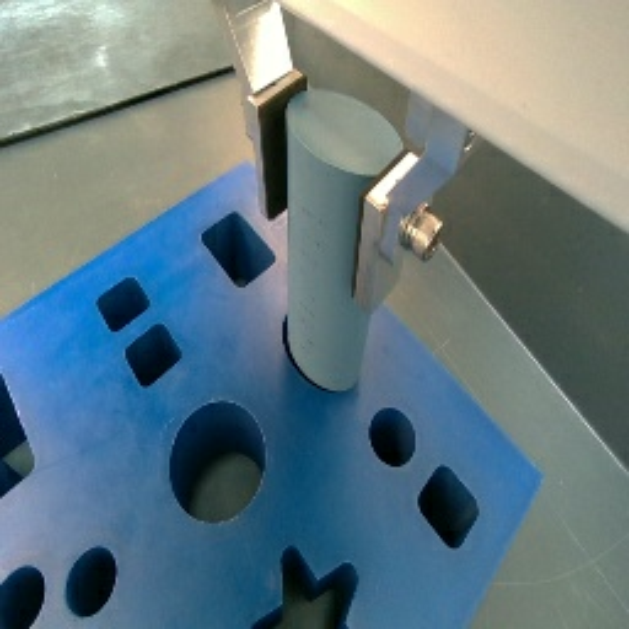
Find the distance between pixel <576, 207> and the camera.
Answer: about 235 mm
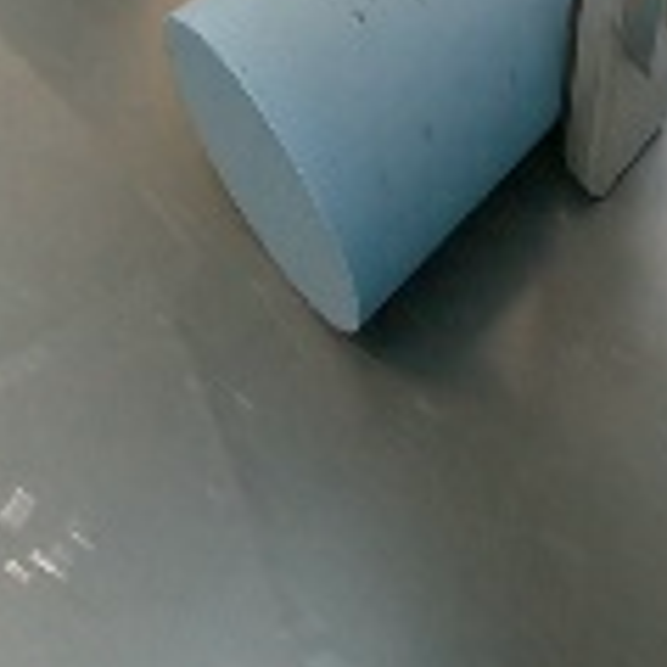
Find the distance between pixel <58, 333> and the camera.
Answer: about 131 mm
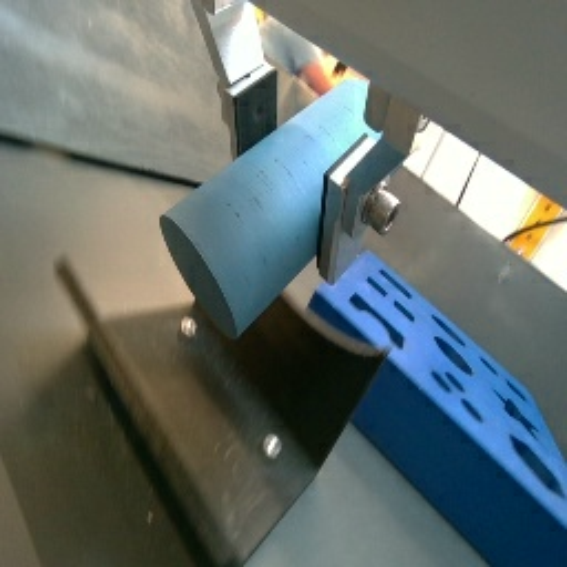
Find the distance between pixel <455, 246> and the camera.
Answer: about 549 mm
